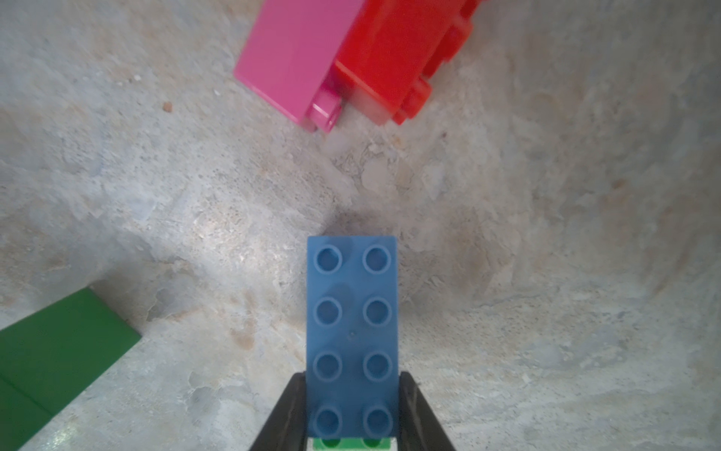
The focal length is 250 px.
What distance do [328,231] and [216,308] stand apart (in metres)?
0.063

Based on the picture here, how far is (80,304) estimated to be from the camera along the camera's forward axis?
4.23 inches

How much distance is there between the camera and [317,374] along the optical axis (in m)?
0.088

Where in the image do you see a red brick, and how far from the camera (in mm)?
(394, 58), 63 mm

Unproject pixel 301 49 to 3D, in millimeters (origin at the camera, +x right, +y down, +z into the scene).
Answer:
(-12, -43, 62)

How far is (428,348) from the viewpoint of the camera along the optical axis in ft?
0.412

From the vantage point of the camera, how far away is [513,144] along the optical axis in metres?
0.099

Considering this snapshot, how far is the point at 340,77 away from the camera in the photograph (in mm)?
70

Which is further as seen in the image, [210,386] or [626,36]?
[210,386]

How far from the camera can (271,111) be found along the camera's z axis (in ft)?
0.308

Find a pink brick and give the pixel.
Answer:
[288, 62]

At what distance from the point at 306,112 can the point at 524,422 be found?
183 millimetres

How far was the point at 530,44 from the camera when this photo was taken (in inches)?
3.52

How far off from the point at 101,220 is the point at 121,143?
3.2cm

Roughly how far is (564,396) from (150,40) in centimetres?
23.8

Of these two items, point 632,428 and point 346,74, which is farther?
point 632,428

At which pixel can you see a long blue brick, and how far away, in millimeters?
[353, 312], 92 millimeters

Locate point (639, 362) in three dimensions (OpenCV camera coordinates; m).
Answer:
(0.149, 0.060, 0.130)

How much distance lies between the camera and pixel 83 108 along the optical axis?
93 millimetres

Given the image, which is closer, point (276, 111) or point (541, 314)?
point (276, 111)
